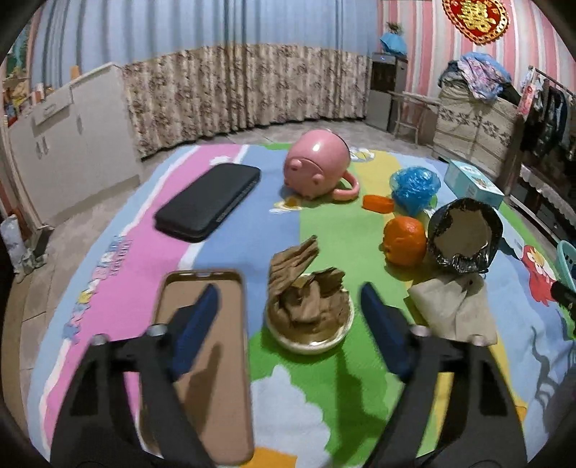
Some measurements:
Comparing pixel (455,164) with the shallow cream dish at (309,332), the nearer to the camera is the shallow cream dish at (309,332).
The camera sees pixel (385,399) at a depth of 102 mm.
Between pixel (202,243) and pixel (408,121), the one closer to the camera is pixel (202,243).
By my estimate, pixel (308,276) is 145 mm from the camera.
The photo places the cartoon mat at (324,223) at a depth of 236 mm.
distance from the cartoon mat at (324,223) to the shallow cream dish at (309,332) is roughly 133 mm
